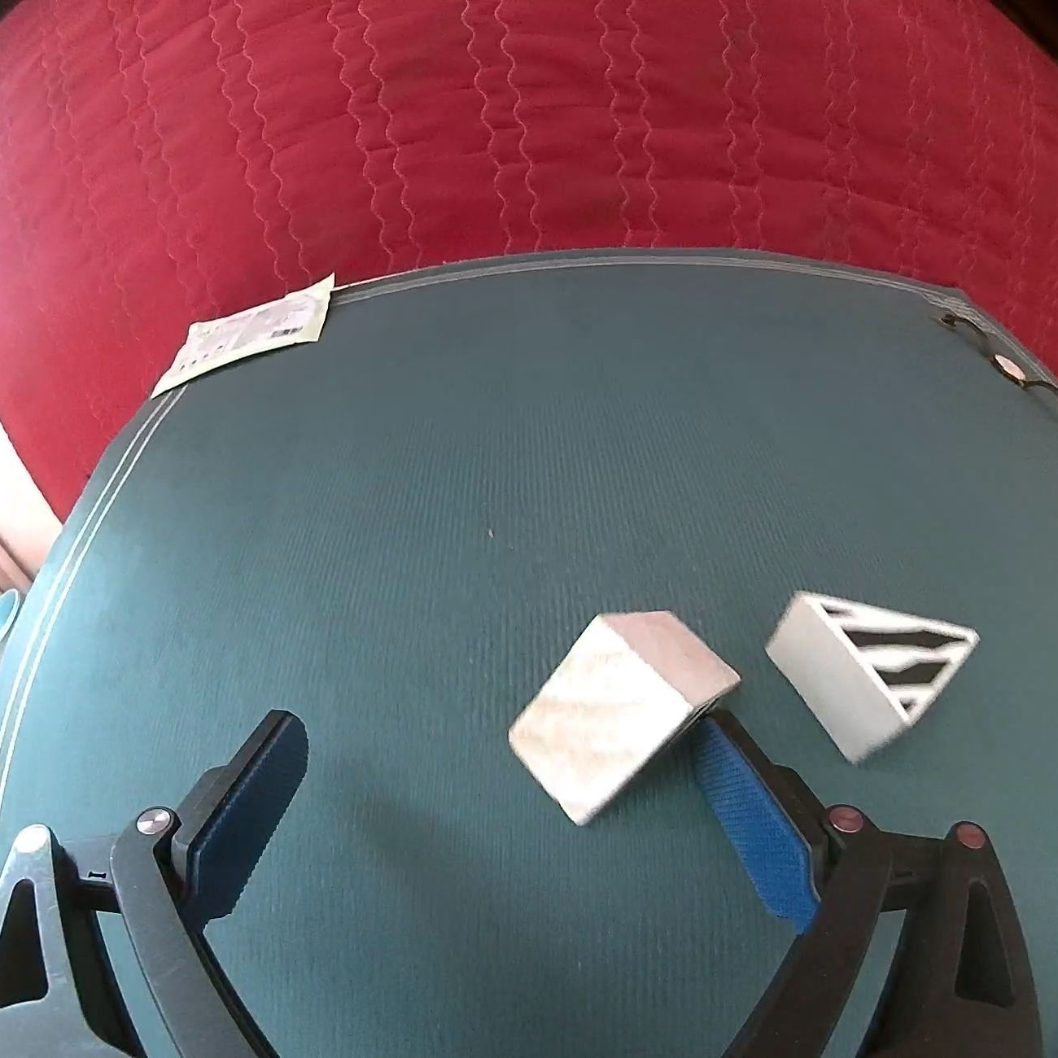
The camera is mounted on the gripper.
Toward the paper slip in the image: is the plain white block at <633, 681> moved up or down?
up
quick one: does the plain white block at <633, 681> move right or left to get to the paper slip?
left
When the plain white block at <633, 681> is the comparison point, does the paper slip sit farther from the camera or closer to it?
farther
